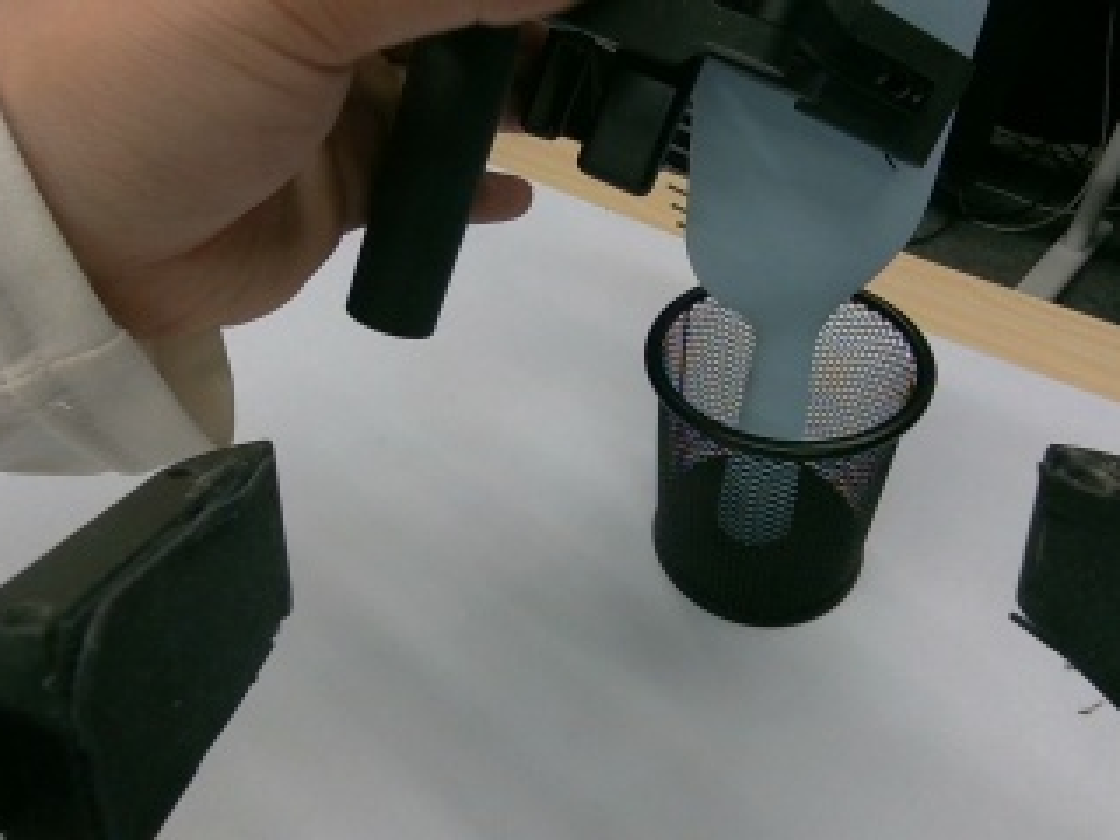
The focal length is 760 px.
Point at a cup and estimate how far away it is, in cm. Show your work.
Pixel: (768, 502)
Opposite edges: (661, 457), (892, 461)
Span in pixels = sqrt((892 - 661)^2 + (461 - 457)^2) = 231 px
Actual span ≈ 7.2 cm
Depth = focal length * actual span / span in pixels = 760 * 7.2 / 231 = 23.7 cm
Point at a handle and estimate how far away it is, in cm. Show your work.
Pixel: (432, 166)
Opposite edges: (385, 161), (475, 188)
Span in pixels = sqrt((475 - 385)^2 + (188 - 161)^2) = 94 px
Actual span ≈ 2.3 cm
Depth = focal length * actual span / span in pixels = 760 * 2.3 / 94 = 18.6 cm
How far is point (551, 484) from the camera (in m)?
0.337
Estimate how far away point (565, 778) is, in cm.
24.7
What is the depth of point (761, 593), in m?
0.270
